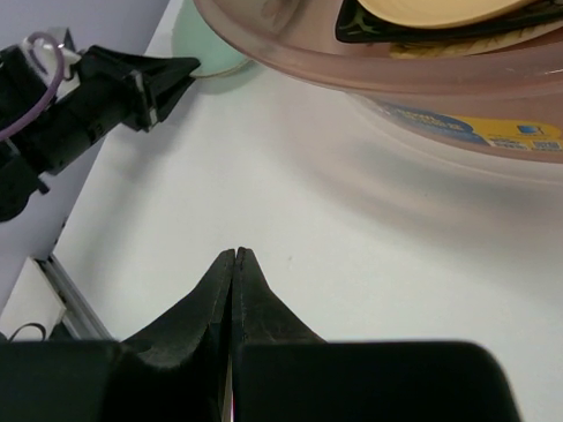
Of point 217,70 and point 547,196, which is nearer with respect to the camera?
point 547,196

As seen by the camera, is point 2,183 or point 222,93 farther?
point 222,93

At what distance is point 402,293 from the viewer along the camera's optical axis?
0.320 meters

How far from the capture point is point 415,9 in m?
0.311

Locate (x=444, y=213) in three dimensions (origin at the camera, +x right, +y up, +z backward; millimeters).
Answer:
(111, -2, -317)

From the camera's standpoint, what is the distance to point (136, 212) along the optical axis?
56.5 centimetres

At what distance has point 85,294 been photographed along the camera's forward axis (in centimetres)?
58.7

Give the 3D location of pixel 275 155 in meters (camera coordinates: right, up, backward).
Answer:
(-0.007, 0.053, -0.436)

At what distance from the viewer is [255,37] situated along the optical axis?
24.9 cm

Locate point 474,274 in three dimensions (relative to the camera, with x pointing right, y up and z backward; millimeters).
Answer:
(121, -40, -294)

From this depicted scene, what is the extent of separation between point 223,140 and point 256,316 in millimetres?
420

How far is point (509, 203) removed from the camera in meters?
0.293

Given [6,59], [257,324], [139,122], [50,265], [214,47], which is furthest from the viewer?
[50,265]

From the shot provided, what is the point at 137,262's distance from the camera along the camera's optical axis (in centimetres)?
53.2

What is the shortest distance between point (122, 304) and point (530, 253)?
425 mm

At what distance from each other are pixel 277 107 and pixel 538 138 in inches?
10.56

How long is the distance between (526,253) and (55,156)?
1.316ft

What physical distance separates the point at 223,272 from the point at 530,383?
0.220 m

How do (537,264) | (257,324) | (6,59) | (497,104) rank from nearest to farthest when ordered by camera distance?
(257,324)
(497,104)
(537,264)
(6,59)

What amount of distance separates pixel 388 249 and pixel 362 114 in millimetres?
119

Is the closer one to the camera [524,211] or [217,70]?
[524,211]

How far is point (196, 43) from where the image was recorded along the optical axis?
0.568 m

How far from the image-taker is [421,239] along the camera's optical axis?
12.71 inches
